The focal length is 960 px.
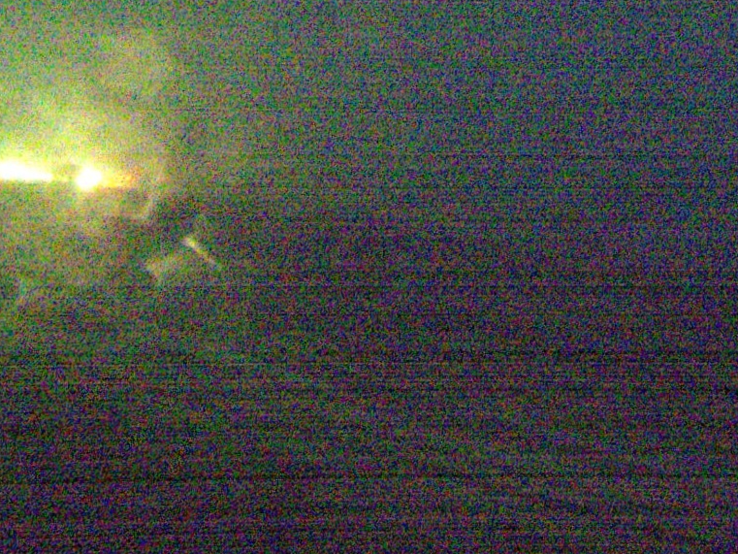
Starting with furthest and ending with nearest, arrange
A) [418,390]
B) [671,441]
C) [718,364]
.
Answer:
[718,364]
[418,390]
[671,441]

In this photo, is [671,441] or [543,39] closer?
[543,39]

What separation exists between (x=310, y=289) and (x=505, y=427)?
17456 mm

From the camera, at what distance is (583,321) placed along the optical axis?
31.8 metres

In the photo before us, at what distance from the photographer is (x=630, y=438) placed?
11030 mm

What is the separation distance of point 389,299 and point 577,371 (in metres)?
11.9

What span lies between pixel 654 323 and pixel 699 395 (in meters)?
20.5

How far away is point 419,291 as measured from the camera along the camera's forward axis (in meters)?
35.6

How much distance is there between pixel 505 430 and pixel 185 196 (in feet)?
23.4

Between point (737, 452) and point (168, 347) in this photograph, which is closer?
point (168, 347)

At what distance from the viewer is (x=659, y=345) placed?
86.8 feet

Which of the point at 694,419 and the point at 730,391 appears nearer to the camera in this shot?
the point at 694,419

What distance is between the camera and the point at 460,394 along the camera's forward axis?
12701 mm

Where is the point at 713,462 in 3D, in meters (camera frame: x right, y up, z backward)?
(3.85, -2.01, -10.26)

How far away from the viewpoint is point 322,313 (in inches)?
844

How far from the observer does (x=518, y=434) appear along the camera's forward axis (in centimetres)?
1120

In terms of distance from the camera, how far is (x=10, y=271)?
64.1 feet

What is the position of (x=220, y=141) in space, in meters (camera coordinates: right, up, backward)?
(-0.72, 0.65, -5.00)

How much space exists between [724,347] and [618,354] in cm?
934

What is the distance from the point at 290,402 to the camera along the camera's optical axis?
10.1 metres

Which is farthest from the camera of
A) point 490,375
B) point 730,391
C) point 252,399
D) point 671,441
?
point 730,391

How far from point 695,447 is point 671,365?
36.1 ft

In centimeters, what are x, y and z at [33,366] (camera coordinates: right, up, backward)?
(-177, -46, -559)
